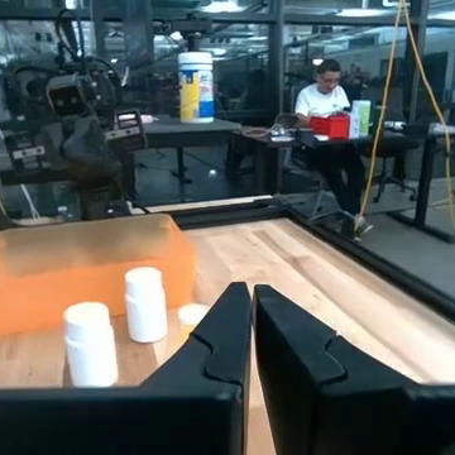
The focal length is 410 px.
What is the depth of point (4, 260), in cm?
58.4
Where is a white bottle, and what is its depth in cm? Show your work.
Pixel: (90, 333)
Opposite edges: (67, 348), (114, 342)
Apparent size = √((114 - 67)² + (348 - 342)²) = 47 px
Physical size ≈ 3.9 cm
Distance = focal length · physical size / apparent size = 410 · 3.9 / 47 = 34.0 cm
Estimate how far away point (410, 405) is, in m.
0.036
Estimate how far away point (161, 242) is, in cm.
64.6
